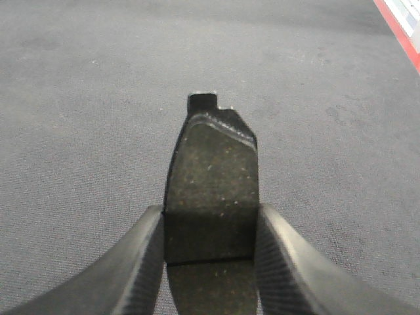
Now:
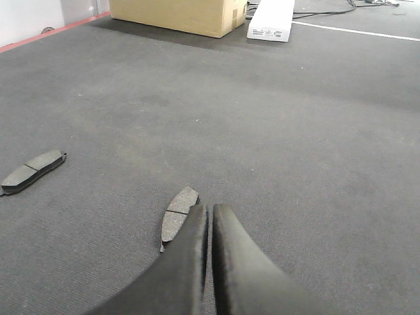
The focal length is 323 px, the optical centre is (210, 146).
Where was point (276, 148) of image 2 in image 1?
[184, 83]
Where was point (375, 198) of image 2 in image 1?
[280, 119]
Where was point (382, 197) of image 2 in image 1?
[287, 117]
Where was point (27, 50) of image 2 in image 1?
out of view
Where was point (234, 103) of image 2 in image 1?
[134, 37]
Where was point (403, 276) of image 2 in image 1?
[306, 187]
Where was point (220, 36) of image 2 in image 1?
out of view
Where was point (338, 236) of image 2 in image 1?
hidden
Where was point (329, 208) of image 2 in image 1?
hidden
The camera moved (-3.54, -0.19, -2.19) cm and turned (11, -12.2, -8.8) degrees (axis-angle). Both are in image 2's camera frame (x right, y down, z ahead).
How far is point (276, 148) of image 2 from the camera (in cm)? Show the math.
Same point in image 1: (184, 83)
Lens distortion: small
Without the rotation = (184, 83) rotated by (-11, 12.2, 8.8) degrees = (258, 148)
Parallax in x = 258 - 276 = -18 px
Pixels from centre = 258 - 210 = 48 px
Depth = (focal length · move right - pixels from centre · move ahead) / parallax = (323 · (-3.54) - 48 · (-2.19)) / (-18) = (-1143.42 - (-105.12)) / (-18) = -1038.3 / (-18) = 57.7 cm
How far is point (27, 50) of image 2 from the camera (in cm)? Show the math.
Same point in image 1: out of view, so can't triangulate
Estimated depth ≈ 93.7 cm
